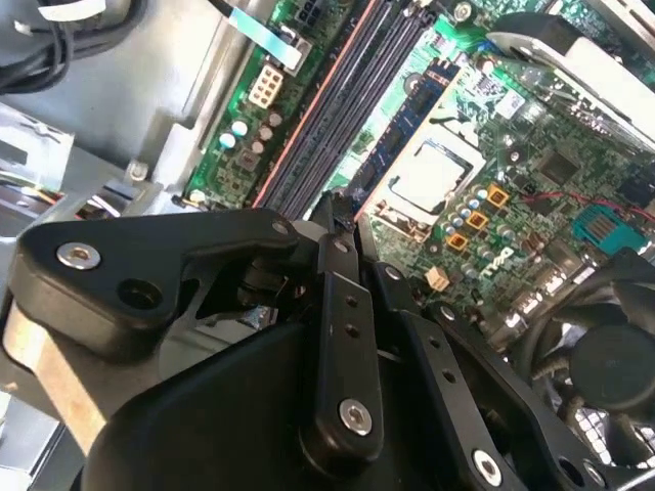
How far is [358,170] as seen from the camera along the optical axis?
0.780 ft

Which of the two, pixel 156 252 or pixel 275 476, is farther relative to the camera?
pixel 156 252

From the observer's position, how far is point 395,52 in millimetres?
201

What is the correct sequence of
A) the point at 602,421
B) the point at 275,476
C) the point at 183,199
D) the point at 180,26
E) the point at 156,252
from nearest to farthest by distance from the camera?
the point at 275,476 < the point at 156,252 < the point at 602,421 < the point at 180,26 < the point at 183,199

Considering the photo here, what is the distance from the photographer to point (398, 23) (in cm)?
19.2

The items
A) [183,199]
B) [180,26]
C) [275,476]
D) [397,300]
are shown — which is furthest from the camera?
[183,199]

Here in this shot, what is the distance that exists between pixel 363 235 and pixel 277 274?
43mm

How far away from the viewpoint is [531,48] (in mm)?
153

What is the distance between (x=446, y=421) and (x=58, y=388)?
0.215 feet

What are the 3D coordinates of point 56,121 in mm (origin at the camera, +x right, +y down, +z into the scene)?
(-156, -72, 232)

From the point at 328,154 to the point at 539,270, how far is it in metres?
0.174

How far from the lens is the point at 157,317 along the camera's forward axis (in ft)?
0.221

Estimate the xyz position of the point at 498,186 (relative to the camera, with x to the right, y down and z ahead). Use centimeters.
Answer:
(10.5, -3.5, 24.5)

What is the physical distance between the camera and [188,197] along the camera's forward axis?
0.242m

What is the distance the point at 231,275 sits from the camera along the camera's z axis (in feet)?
0.344

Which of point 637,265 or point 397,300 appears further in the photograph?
point 637,265

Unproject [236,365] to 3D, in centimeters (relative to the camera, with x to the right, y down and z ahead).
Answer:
(-1.6, 2.1, 7.1)

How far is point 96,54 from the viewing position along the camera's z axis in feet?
0.686

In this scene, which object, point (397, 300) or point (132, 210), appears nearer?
point (397, 300)

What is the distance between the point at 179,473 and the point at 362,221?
11.2cm

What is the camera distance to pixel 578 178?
0.812 feet

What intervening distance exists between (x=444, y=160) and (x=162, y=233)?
0.186 meters

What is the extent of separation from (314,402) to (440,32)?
7.85 inches
